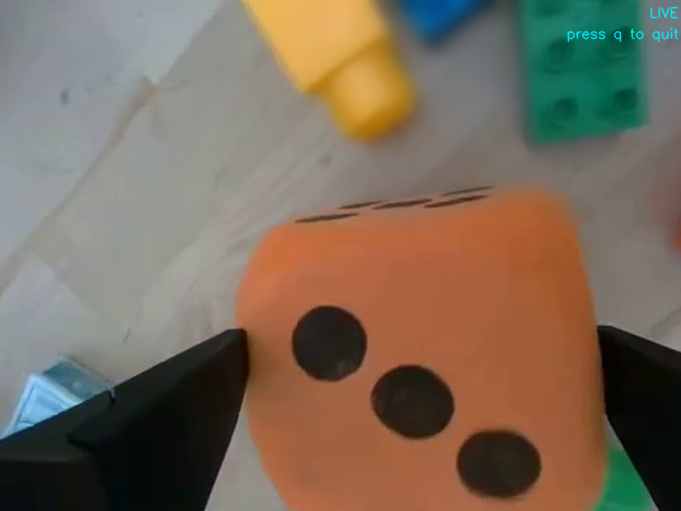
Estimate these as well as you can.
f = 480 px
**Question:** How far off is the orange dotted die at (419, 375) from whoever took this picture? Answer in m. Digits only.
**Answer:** 0.099

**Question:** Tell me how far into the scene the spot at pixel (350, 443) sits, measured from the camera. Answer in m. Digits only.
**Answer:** 0.107

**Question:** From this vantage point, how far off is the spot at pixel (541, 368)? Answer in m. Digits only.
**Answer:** 0.093

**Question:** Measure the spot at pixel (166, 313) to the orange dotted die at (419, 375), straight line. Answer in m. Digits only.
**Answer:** 0.139

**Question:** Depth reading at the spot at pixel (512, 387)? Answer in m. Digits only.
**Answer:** 0.095

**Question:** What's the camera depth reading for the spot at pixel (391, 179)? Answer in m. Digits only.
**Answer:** 0.173

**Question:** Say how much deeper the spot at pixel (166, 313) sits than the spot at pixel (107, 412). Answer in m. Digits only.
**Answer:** 0.137

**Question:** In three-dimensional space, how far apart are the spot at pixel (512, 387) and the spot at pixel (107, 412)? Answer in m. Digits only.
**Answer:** 0.073

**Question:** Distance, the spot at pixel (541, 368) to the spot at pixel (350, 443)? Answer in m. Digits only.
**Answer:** 0.045

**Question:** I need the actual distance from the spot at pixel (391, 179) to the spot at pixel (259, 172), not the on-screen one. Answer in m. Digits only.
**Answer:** 0.050

